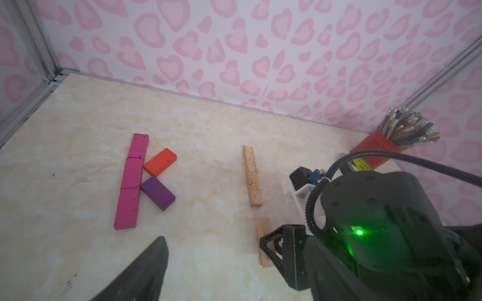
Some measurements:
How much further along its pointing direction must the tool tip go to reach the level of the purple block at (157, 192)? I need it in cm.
17.6 cm

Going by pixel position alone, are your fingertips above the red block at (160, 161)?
no

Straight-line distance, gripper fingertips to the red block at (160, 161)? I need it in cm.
29.2 cm

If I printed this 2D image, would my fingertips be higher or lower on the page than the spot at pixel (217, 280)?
higher

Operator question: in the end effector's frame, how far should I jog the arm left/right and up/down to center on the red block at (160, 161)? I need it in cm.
15.3 cm to the left and 8.7 cm down

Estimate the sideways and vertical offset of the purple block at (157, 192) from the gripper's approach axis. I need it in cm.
14.1 cm to the left and 11.5 cm down

